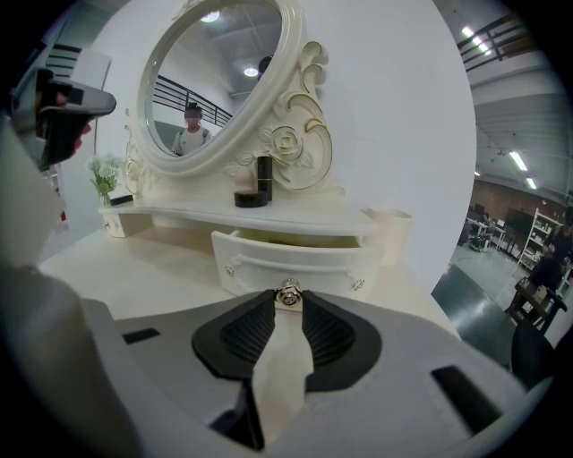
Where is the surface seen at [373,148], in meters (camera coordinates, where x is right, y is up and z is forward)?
(0.170, 0.155, 0.217)

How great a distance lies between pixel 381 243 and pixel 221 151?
33.9 cm

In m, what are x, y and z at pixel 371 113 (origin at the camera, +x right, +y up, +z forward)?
(0.163, 0.221, 0.190)

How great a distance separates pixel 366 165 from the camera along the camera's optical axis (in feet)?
0.755

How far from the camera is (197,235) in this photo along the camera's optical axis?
286mm

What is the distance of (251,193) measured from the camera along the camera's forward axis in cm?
18.9

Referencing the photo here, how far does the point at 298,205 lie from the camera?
210 millimetres

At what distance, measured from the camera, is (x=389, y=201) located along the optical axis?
0.252 m

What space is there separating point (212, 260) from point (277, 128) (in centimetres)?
26.1

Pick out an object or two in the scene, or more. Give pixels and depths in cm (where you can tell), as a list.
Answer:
- round metal knob [289,292]: 10.5 cm
- small drawer [295,258]

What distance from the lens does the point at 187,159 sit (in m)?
0.246

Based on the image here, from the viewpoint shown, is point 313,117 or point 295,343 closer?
point 295,343

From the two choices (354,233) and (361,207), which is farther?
(361,207)

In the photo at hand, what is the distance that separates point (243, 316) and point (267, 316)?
0.102 feet

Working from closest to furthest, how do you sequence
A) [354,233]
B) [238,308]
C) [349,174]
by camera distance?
[238,308] → [354,233] → [349,174]

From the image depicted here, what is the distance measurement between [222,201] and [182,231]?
19.2 cm

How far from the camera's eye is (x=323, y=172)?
0.768 feet

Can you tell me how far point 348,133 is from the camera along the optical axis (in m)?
0.211
